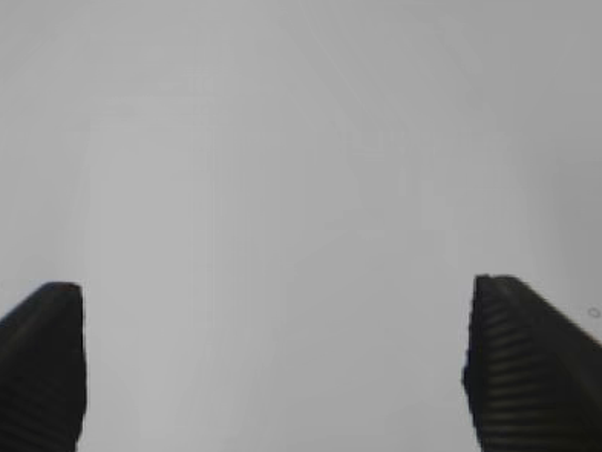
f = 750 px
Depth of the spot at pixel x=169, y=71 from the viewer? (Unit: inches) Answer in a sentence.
Seen from the camera, the spot at pixel x=169, y=71 lies at a depth of 18.0 inches.
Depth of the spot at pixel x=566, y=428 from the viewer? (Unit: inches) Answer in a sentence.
Seen from the camera, the spot at pixel x=566, y=428 lies at a depth of 3.5 inches.
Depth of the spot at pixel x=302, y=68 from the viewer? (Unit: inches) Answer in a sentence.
Seen from the camera, the spot at pixel x=302, y=68 lies at a depth of 18.3 inches.
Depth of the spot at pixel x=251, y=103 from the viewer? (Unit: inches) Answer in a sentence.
Seen from the camera, the spot at pixel x=251, y=103 lies at a depth of 17.6 inches.
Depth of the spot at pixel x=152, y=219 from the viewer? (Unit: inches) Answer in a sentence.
Seen from the camera, the spot at pixel x=152, y=219 lies at a depth of 15.7 inches.
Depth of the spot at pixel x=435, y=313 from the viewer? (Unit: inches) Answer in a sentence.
Seen from the camera, the spot at pixel x=435, y=313 lies at a depth of 15.0 inches.
